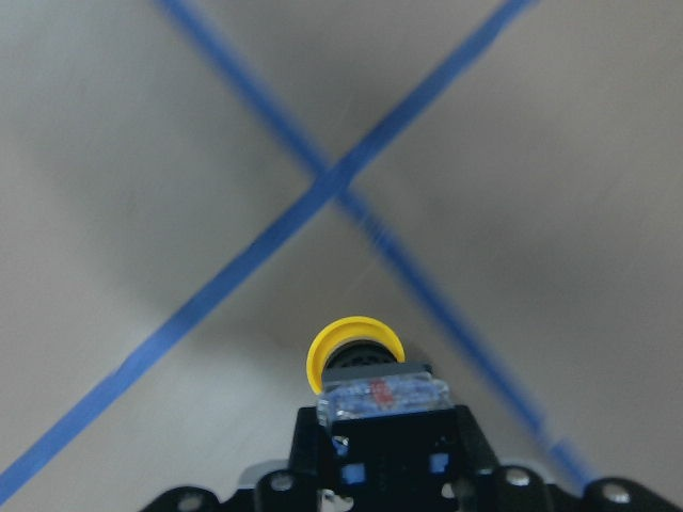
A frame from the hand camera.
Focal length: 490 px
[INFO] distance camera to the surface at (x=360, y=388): 13.7 centimeters.
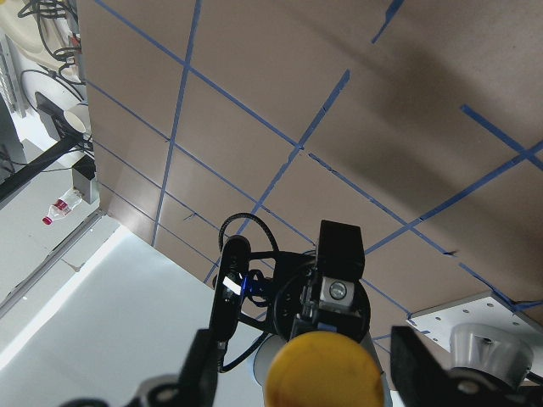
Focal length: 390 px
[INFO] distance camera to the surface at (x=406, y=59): 48.2 centimeters.
